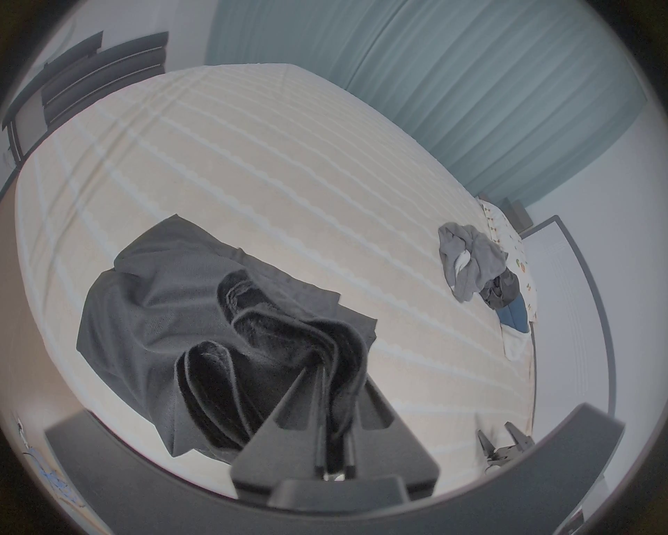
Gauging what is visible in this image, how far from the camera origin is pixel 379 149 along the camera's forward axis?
1.700ft

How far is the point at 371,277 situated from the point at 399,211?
0.702 ft

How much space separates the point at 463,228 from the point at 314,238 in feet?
1.391

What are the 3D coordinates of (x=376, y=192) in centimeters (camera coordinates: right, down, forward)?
(10.1, -17.4, 39.1)

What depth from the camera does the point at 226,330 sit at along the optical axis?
0.150 metres

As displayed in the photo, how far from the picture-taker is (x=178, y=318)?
0.135m

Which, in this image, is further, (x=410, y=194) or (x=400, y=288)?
(x=410, y=194)

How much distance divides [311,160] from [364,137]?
311 mm

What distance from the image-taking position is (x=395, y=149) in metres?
0.593

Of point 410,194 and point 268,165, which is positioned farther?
point 410,194

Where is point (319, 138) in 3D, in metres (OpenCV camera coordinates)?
(-0.034, -0.321, 0.390)

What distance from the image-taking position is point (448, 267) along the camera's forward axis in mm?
376

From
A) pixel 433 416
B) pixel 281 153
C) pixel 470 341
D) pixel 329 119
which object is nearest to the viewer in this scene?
pixel 433 416

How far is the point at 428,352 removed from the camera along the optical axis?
0.899ft

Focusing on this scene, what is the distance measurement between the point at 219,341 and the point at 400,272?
0.957 ft

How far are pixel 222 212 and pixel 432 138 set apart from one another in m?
1.488

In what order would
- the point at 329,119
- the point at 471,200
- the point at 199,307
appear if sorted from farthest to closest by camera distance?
the point at 471,200 > the point at 329,119 > the point at 199,307

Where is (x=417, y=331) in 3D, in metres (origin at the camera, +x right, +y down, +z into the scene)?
(0.145, 0.110, 0.281)

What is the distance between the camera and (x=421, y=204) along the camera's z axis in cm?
47.6

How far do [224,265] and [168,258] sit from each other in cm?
6.4

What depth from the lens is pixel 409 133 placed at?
108.7cm

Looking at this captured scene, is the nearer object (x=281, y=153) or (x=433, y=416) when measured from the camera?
(x=433, y=416)

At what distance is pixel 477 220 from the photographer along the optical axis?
0.742 metres
